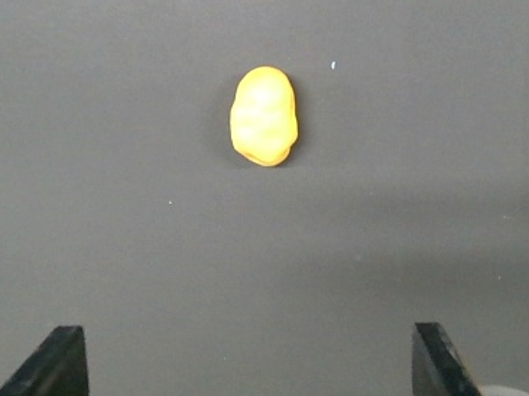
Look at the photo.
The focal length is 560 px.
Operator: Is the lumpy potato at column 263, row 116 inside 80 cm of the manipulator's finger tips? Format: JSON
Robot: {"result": true}
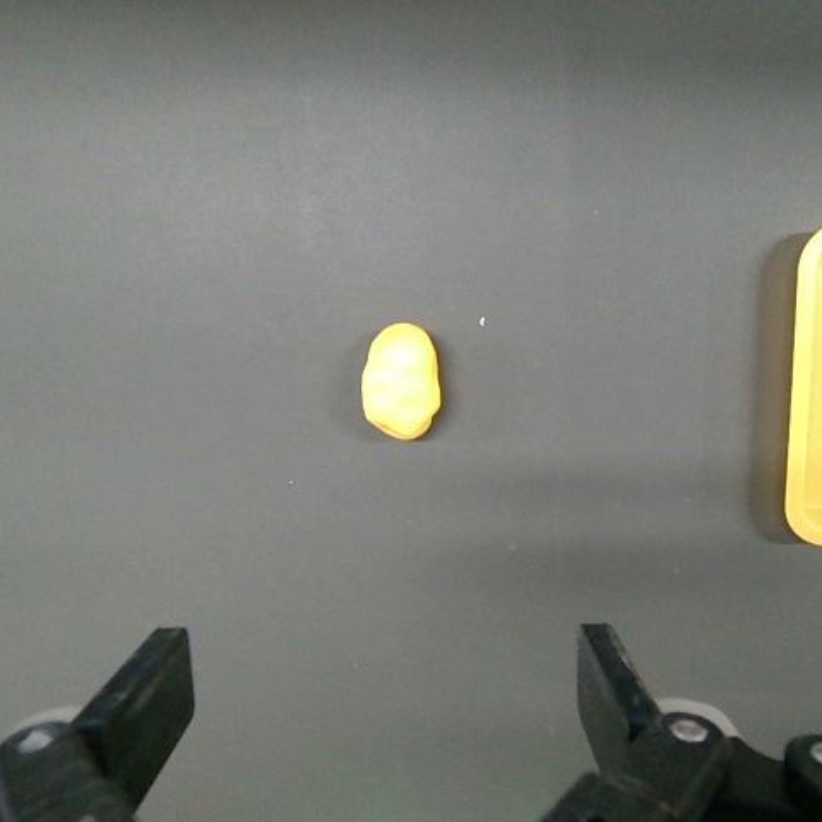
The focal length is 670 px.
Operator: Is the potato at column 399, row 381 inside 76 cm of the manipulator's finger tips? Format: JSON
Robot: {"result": true}
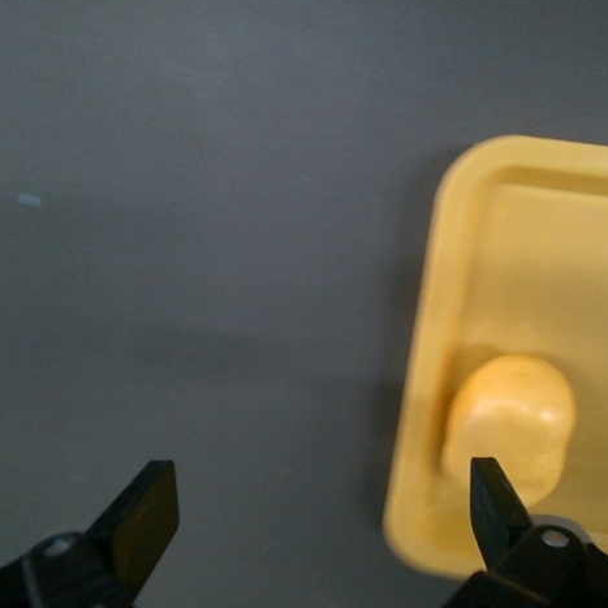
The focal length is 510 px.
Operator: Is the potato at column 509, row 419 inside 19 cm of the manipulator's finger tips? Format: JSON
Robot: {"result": true}
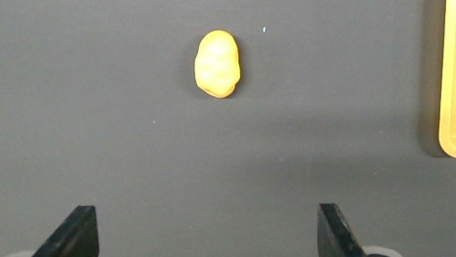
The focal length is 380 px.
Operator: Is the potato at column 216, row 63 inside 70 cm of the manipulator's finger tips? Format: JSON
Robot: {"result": true}
